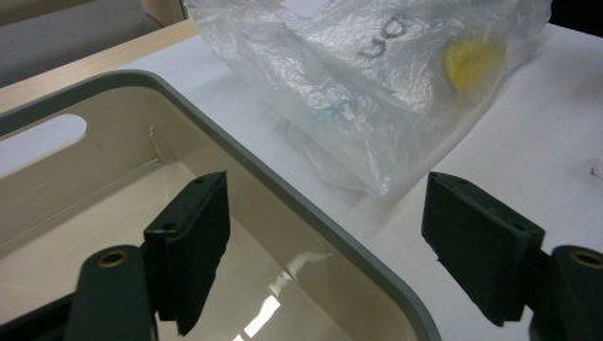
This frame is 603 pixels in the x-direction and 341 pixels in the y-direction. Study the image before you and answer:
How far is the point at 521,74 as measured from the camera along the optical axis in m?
0.362

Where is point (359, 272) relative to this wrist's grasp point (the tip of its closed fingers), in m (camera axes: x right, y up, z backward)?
(0.016, -0.038, -0.024)

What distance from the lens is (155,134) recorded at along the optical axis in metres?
0.254

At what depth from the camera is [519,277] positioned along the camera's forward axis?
0.223 ft

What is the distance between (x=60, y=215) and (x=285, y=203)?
7.77 inches

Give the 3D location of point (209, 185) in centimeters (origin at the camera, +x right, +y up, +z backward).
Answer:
(-2.6, -0.4, -8.8)

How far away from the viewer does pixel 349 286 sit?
0.497 feet

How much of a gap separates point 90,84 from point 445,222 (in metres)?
0.236

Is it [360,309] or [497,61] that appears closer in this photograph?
[360,309]

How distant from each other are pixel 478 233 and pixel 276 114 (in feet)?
0.871

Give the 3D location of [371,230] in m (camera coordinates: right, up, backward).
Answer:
(0.054, -0.046, -0.236)

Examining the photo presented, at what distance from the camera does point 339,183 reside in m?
0.264

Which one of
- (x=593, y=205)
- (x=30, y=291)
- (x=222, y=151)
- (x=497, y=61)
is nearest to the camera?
(x=222, y=151)

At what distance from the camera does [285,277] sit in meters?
0.211

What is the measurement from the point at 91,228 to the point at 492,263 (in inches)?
10.42

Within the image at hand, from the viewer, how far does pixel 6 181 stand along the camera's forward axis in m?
0.208

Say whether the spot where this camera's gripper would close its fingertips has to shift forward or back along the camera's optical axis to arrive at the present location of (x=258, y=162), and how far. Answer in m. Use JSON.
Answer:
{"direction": "forward", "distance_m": 0.050}

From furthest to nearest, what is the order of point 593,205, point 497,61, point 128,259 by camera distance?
point 497,61
point 593,205
point 128,259

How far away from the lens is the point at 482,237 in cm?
7.5

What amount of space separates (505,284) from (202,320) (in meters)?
0.179

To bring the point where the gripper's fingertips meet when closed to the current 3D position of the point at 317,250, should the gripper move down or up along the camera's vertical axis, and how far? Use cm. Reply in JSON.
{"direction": "down", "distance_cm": 3.4}

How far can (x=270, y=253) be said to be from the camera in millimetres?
220

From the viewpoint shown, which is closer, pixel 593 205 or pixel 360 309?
pixel 360 309

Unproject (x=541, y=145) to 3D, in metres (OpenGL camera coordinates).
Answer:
(0.228, 0.024, -0.291)

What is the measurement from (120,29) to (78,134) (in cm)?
204.1

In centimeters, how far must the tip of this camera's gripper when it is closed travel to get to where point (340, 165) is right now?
16.6

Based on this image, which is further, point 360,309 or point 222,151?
point 222,151
